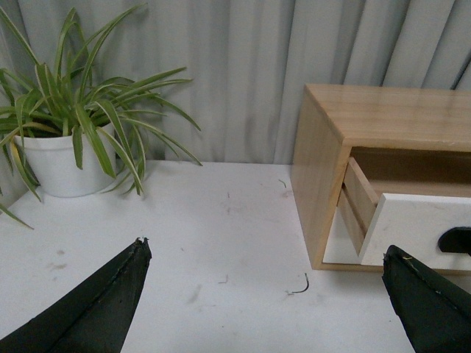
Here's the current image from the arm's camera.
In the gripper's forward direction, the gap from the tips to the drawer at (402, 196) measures 5.0 in.
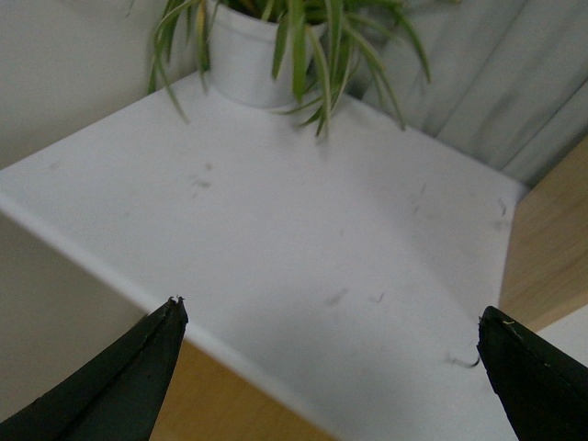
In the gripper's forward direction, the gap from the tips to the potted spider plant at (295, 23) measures 15.1 in.
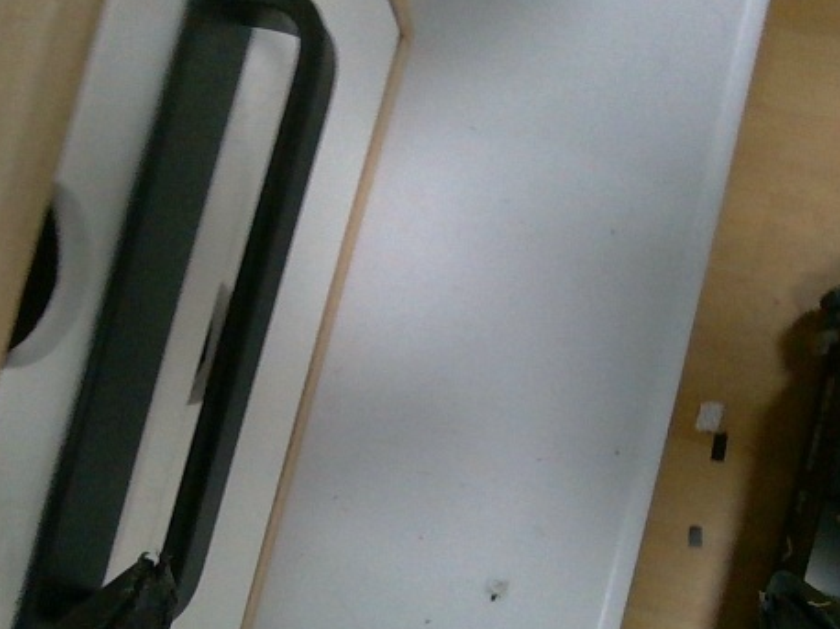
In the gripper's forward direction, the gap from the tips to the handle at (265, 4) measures 5.0 in.
